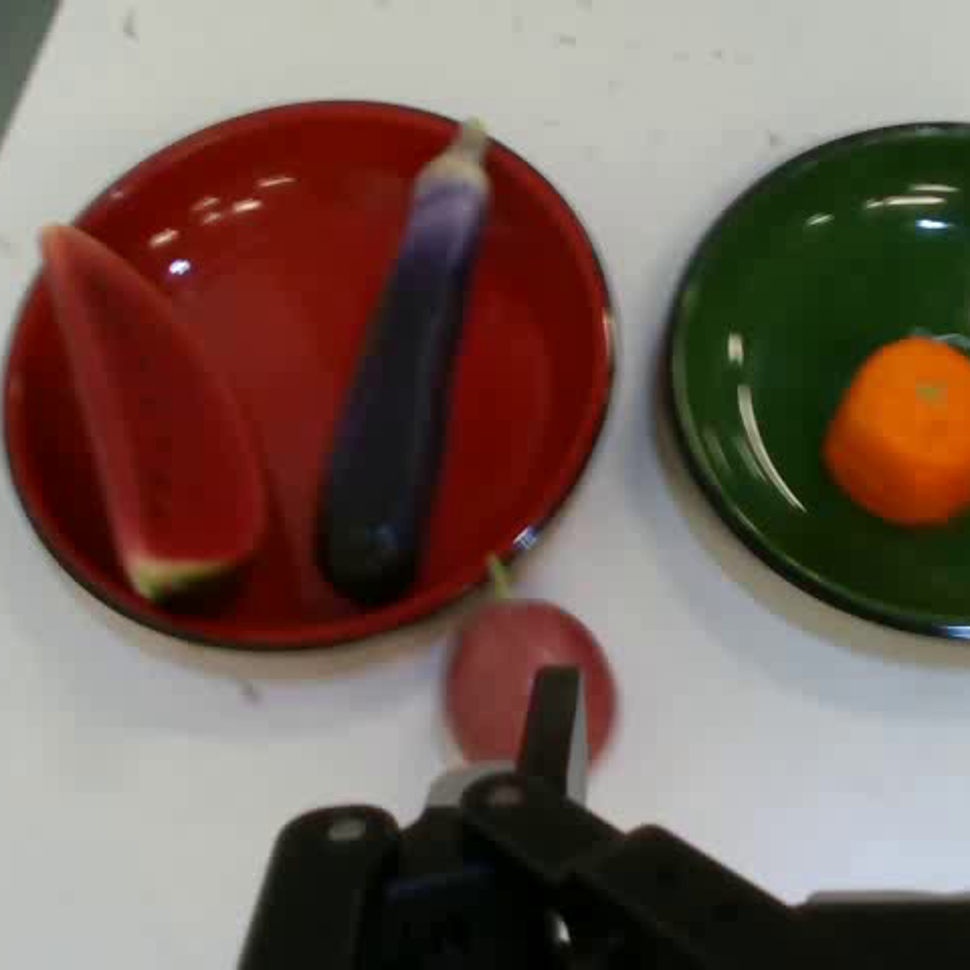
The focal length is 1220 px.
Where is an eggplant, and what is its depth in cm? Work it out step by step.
Location: (389, 445)
Edge pixels: (355, 601), (455, 136)
Apparent span = sqrt((455 - 355)**2 + (601 - 136)**2) = 476 px
True span ~ 19.8 cm
Depth = focal length * true span / apparent span = 1220 * 19.8 / 476 = 50.7 cm
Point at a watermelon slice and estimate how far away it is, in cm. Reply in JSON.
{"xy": [176, 463], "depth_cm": 44.2}
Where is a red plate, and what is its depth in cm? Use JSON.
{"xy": [263, 221], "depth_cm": 54.5}
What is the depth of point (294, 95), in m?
0.579
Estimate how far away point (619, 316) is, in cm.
52.2
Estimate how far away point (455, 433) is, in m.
0.502
